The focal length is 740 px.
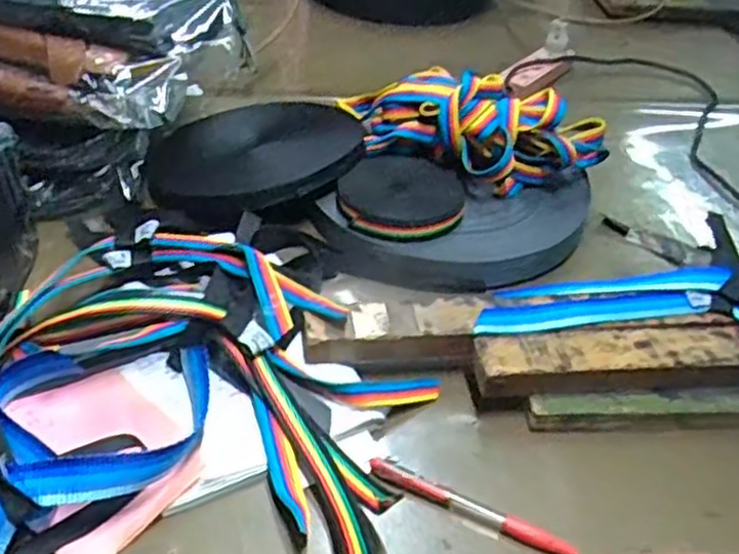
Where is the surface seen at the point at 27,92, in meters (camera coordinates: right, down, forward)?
(-0.272, -0.146, 0.586)

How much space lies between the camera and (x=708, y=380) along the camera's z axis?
0.522 metres

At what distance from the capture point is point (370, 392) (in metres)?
0.507

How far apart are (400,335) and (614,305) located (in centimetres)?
16.3

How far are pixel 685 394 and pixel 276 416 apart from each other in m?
0.284

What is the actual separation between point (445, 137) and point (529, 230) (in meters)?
0.117

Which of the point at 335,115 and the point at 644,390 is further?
the point at 335,115

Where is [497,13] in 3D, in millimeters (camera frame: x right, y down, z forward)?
(196, -403, 1133)

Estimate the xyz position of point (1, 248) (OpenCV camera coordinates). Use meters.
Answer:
(-0.265, -0.020, 0.531)

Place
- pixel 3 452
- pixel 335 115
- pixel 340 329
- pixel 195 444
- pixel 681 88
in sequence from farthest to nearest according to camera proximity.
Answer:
1. pixel 681 88
2. pixel 335 115
3. pixel 340 329
4. pixel 195 444
5. pixel 3 452

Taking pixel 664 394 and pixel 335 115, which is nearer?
pixel 664 394

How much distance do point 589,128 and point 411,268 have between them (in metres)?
0.210

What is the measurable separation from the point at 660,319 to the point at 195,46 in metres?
0.438

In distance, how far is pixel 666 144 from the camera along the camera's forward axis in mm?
936

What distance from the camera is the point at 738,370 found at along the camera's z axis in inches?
20.36

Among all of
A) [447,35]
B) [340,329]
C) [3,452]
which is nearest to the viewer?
[3,452]

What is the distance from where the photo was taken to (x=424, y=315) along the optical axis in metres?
0.533

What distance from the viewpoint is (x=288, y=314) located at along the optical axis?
0.522m

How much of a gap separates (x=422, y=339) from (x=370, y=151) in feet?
0.856

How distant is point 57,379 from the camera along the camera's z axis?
0.505m

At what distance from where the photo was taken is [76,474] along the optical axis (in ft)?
1.374

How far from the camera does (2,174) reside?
1.708ft

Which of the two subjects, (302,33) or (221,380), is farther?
(302,33)
